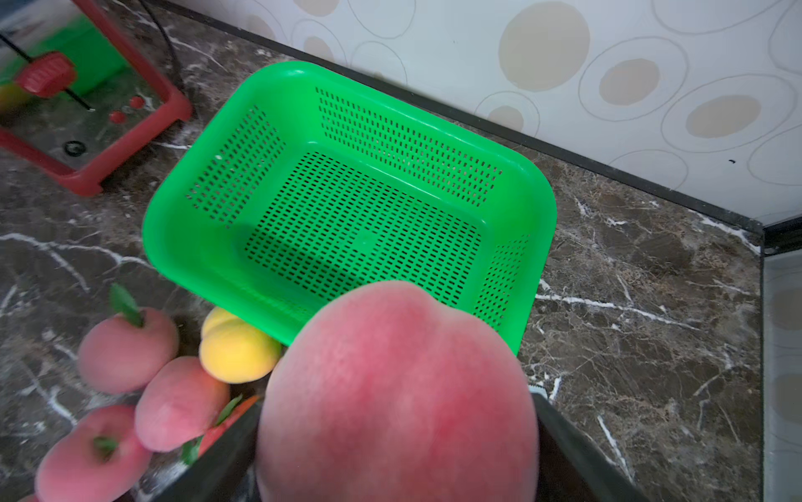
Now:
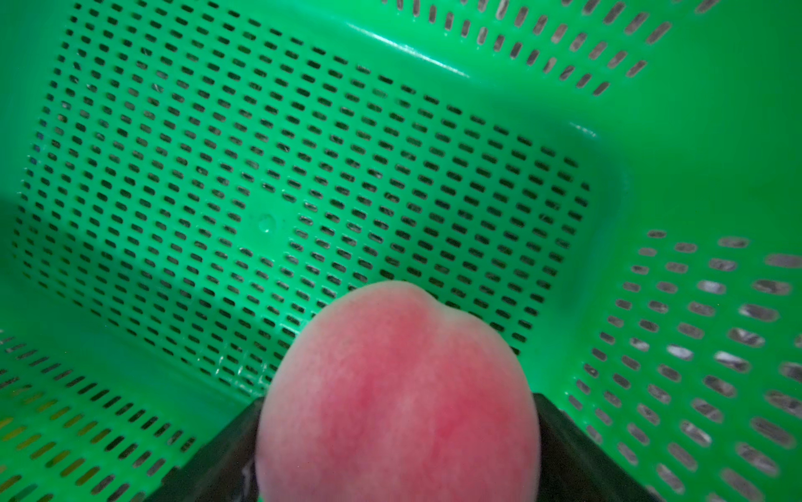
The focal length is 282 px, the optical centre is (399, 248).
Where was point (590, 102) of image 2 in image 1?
[475, 209]
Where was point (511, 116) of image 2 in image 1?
[453, 212]
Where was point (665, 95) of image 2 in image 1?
[491, 208]
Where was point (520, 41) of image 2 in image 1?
[453, 191]
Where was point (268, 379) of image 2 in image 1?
hidden
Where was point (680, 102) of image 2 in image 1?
[494, 209]
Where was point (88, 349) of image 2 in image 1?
[278, 287]
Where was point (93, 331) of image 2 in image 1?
[279, 281]
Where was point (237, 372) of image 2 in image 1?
hidden
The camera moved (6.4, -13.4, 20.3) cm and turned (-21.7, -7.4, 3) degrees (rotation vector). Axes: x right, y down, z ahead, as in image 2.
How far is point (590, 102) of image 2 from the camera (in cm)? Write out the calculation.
In image 1: (475, 209)
Lens distortion: small, but non-square pixels can throw off triangulation
Depth ≈ 11.4 cm
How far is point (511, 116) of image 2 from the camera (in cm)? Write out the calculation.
In image 1: (453, 212)
Lens distortion: small, but non-square pixels can throw off triangulation
Depth ≈ 12.8 cm
